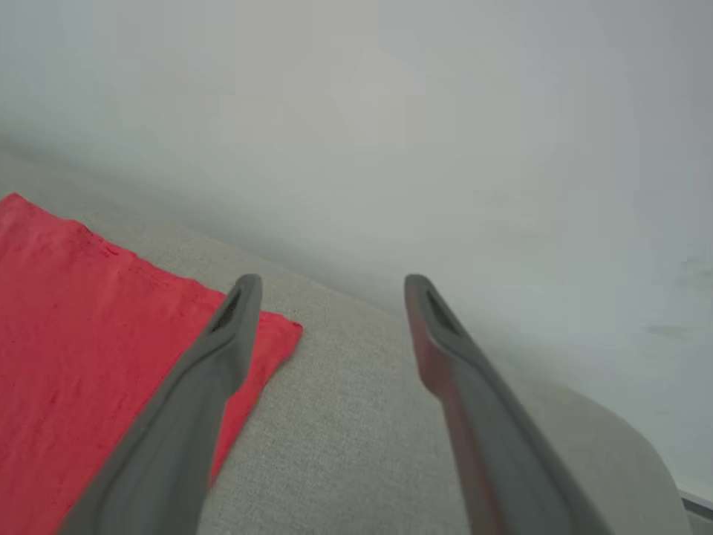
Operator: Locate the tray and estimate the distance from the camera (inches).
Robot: not found
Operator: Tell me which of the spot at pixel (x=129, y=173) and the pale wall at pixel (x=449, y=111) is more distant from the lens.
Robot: the spot at pixel (x=129, y=173)
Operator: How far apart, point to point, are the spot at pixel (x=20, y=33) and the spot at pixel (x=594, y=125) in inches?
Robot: 27.8 inches
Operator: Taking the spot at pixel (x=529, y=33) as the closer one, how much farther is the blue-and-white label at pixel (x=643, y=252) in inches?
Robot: not visible
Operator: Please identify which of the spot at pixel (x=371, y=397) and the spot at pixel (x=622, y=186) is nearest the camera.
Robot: the spot at pixel (x=371, y=397)
